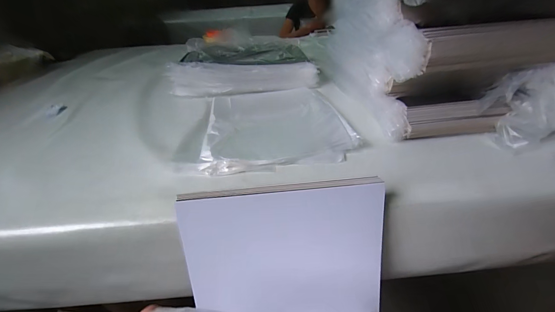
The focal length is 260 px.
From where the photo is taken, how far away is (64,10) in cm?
147.5

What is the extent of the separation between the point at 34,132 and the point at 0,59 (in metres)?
0.54

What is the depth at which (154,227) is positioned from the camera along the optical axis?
336 millimetres

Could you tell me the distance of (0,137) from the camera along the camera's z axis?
0.52 metres

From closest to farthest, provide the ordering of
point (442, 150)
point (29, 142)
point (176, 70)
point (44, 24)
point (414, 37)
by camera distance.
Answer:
point (414, 37) < point (442, 150) < point (29, 142) < point (176, 70) < point (44, 24)

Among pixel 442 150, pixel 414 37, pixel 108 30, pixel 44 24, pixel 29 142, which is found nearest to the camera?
pixel 414 37

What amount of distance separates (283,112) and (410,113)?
0.26 meters

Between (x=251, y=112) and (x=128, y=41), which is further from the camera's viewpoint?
(x=128, y=41)

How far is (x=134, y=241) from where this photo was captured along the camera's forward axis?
1.134 feet

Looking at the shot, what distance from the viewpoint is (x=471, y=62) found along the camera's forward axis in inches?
17.23

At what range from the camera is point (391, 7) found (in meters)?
0.41

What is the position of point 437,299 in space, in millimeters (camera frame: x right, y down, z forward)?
(505, 454, 823)

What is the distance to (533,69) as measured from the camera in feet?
1.42

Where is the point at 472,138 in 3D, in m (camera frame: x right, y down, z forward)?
(0.340, -0.031, 0.456)

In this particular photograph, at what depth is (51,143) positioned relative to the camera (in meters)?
0.50

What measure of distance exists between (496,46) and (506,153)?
17.4 cm

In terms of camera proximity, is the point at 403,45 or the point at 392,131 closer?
the point at 403,45

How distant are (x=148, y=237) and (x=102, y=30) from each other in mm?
1958

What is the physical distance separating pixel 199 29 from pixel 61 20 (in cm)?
85.6

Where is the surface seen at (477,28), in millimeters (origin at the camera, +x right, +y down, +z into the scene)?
(320, -205, 419)

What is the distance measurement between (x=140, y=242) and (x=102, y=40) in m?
1.93

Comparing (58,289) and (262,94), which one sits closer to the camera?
(58,289)

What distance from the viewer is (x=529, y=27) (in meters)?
0.41
